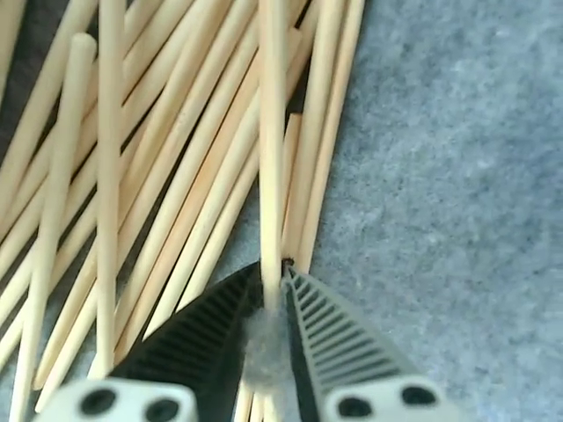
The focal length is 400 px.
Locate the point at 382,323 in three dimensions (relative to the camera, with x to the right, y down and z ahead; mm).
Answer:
(36, 40, 142)

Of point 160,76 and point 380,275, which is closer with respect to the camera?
point 160,76

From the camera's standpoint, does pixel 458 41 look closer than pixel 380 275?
Yes

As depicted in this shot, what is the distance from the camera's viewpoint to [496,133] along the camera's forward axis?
0.365ft

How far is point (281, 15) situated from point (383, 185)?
0.056 m

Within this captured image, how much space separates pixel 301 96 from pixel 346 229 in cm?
4.5

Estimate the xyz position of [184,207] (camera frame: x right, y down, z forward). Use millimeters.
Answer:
(-31, -1, 125)

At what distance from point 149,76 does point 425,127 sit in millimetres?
78

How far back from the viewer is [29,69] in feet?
0.371

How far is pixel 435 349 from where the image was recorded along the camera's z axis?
145mm

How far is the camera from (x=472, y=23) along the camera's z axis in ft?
0.329

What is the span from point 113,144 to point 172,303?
59mm

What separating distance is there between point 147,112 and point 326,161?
53 millimetres

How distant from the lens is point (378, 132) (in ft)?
0.373

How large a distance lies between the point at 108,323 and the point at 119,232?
36 mm

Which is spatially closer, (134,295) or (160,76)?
(160,76)

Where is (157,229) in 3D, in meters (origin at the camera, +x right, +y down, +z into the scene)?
(-0.040, 0.006, 0.128)

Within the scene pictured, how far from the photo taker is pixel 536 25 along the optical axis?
99mm

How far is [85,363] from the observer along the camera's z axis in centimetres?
16.3

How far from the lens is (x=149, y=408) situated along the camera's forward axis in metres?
0.073

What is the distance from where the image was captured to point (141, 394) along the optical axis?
0.075 m
